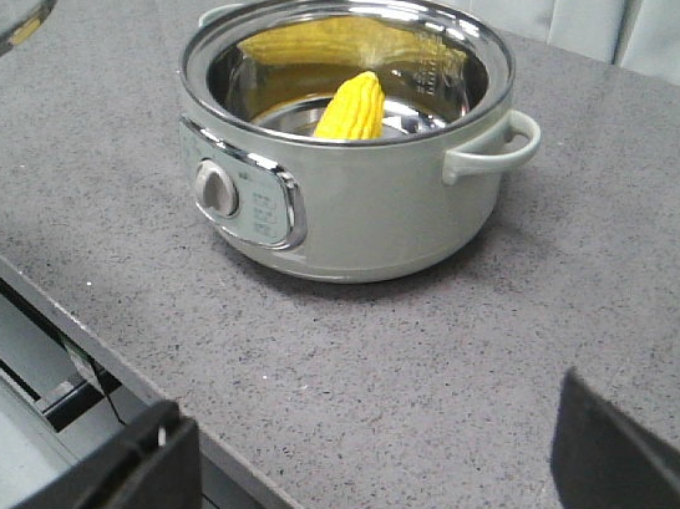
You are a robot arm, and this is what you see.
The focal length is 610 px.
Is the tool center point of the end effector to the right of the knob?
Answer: yes
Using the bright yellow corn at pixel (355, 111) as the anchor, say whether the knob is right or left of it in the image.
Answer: left
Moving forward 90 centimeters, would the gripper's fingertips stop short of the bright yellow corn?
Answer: no
